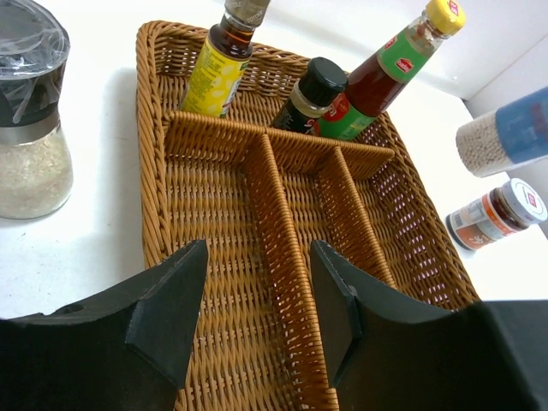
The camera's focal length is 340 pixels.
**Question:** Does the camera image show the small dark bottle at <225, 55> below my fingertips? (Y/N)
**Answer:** N

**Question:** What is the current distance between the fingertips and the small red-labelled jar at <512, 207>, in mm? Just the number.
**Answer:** 385

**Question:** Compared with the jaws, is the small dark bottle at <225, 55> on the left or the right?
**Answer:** left

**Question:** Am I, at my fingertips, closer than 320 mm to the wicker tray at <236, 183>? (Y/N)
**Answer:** Y

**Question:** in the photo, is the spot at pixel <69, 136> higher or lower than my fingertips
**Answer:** higher

